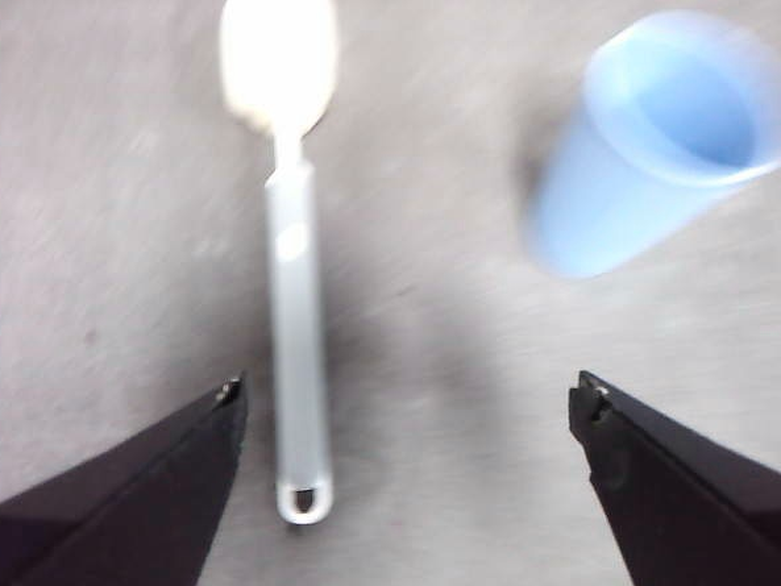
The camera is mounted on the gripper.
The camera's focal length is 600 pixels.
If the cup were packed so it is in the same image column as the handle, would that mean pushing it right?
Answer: no
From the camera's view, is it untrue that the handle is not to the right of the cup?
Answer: no
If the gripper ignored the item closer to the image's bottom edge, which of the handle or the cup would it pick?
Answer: the cup
